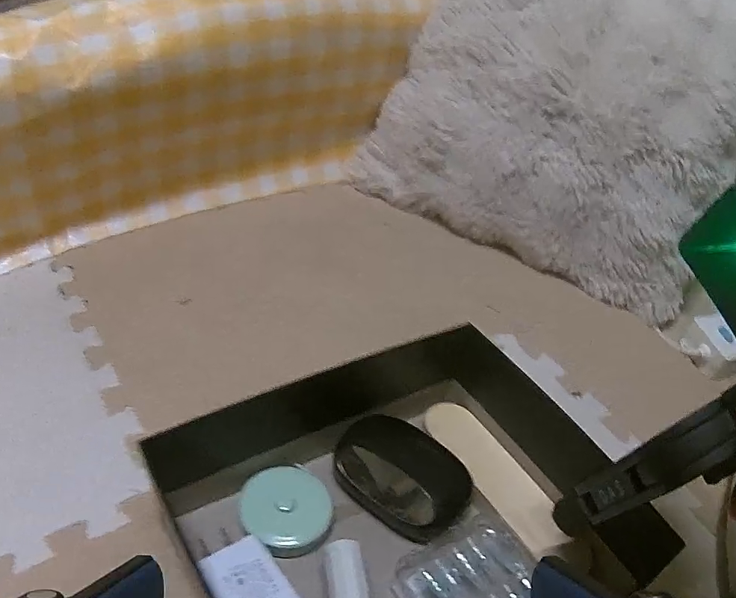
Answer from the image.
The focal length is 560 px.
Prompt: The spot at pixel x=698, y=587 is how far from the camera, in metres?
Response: 0.265 m.

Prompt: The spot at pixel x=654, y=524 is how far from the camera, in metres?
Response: 0.230 m.

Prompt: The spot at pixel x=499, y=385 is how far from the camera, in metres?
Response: 0.312 m.

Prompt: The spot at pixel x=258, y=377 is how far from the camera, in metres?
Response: 0.362 m.

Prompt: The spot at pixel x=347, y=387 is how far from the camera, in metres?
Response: 0.293 m.

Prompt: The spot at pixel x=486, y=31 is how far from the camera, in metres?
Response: 0.483 m.

